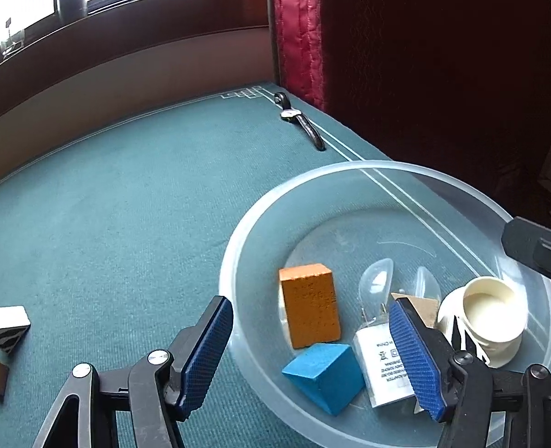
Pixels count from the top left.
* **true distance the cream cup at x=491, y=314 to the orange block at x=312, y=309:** 12 cm
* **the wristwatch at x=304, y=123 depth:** 34 cm
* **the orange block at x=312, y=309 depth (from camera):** 16 cm
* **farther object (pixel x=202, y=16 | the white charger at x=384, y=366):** pixel x=202, y=16
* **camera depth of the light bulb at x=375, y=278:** 19 cm
